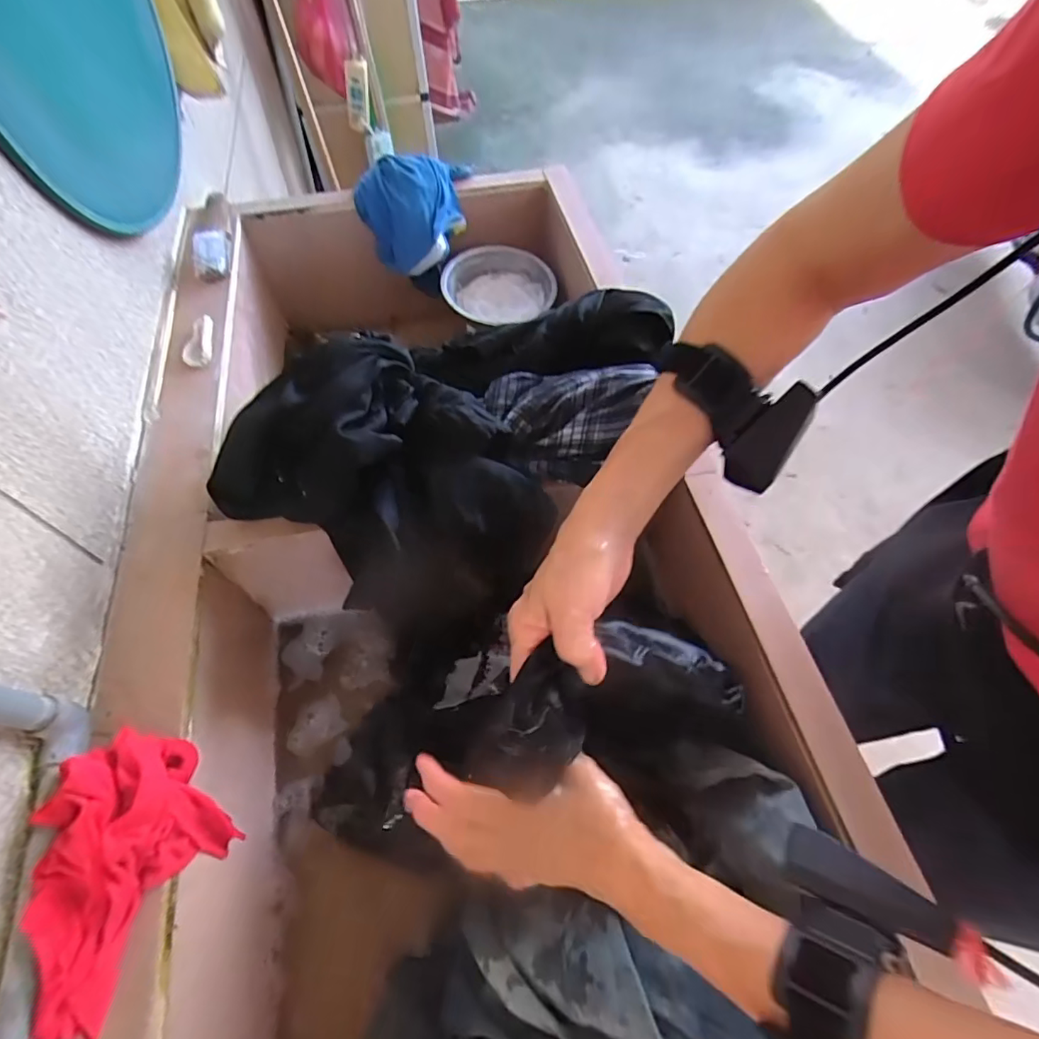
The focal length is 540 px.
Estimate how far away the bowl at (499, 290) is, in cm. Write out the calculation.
Edges: (439, 285), (557, 285)
True size parallel to the image plane ≈ 18.3 cm
Apparent size = 557 - 439 = 118 px
Distance from the camera = focal length * true size / apparent size = 540 * 18.3 / 118 = 83.7 cm
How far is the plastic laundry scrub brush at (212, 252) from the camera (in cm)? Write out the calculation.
Edges: (212, 228), (212, 282)
True size parallel to the image plane ≈ 6.7 cm
Apparent size = 282 - 228 = 54 px
Distance from the camera = focal length * true size / apparent size = 540 * 6.7 / 54 = 67.0 cm
